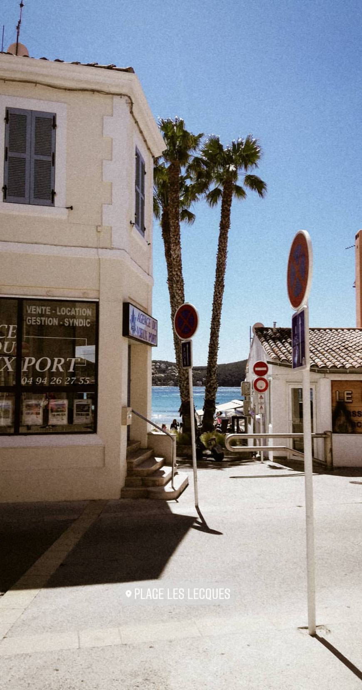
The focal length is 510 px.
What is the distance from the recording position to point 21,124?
8812mm

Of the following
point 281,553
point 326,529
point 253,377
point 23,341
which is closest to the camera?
point 281,553

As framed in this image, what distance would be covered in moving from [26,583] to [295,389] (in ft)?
38.1

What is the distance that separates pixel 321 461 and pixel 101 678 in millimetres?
11588

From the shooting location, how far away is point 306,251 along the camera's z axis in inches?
155

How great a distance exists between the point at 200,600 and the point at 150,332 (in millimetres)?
6706

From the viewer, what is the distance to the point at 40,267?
28.2ft

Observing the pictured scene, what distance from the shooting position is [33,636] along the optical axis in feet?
12.6

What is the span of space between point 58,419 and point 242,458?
922 centimetres

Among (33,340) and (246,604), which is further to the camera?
(33,340)

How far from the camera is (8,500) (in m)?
8.15

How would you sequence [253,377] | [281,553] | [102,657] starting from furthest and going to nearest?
[253,377], [281,553], [102,657]

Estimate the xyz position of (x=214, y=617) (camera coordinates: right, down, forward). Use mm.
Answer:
(273, 2222, 4145)

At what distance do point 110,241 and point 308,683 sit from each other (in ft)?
23.9

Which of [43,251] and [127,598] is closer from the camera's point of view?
[127,598]

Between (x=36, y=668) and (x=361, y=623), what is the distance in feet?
8.10

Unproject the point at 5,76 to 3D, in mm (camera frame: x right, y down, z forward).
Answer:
(-2973, -4538, 8609)

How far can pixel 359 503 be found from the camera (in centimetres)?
841

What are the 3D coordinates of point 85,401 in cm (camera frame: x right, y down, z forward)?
(-163, 98, 875)

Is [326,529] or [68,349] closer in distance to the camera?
[326,529]

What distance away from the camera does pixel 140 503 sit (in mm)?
8148

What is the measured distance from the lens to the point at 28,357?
8.58 m

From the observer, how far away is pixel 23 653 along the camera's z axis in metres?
3.56
